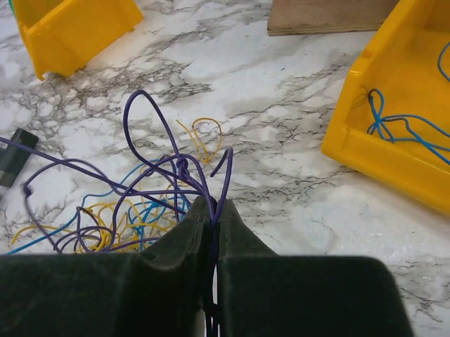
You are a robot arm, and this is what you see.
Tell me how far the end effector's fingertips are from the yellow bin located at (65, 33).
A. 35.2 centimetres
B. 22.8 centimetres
A. 35.2 centimetres
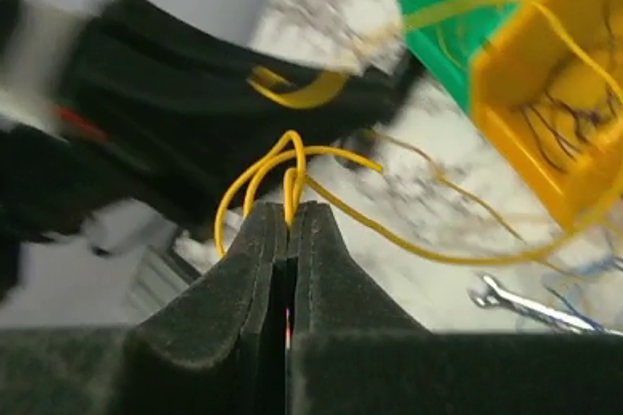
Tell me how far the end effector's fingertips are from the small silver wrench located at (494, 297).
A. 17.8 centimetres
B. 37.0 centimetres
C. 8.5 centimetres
B. 37.0 centimetres
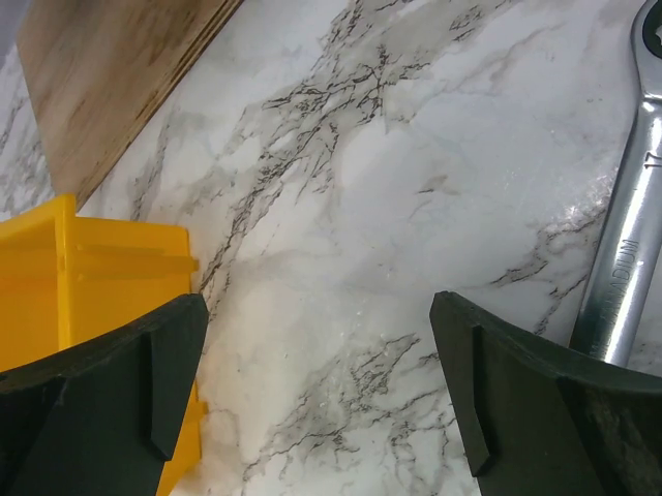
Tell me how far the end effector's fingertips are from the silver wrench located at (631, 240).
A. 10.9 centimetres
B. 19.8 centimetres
A. 10.9 centimetres
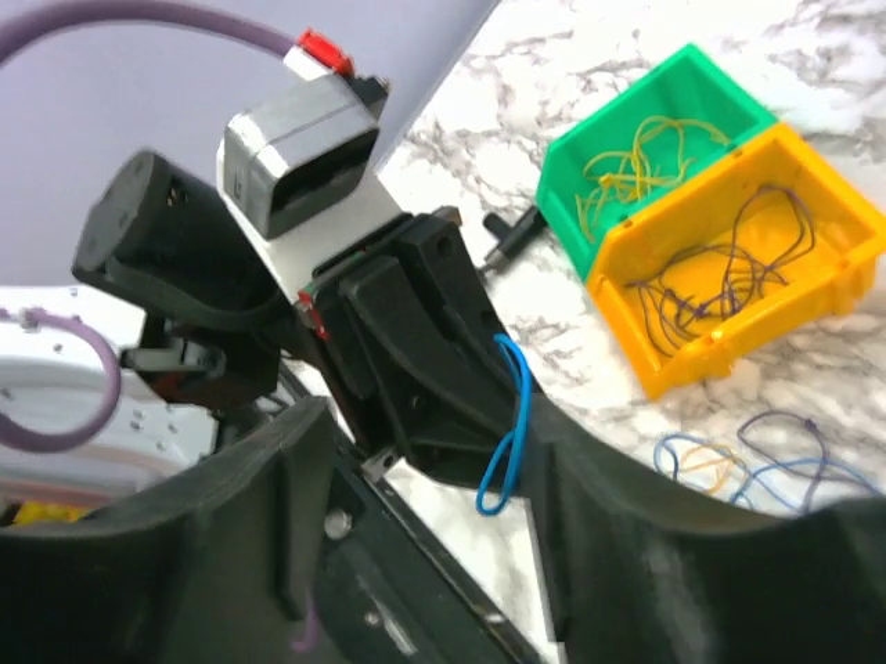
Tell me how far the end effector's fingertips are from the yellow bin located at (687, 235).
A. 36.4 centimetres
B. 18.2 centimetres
A. 36.4 centimetres
